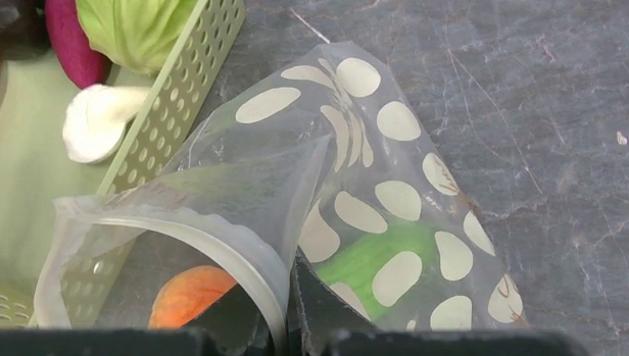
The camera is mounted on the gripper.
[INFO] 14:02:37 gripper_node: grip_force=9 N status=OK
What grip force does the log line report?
The log line reports a grip force of 9 N.
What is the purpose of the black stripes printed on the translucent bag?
The bag has white spots, not black stripes.
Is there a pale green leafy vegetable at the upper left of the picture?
Yes, there is.
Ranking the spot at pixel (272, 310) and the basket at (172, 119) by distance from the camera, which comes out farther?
The basket at (172, 119).
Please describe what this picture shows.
A translucent bag with white spots lies open on a grey veined surface, with orange and green items seen in or through it, beside a light green perforated basket holding a mushroom-like item, a leafy vegetable and purple produce.
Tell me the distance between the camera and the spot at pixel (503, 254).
0.305 m.
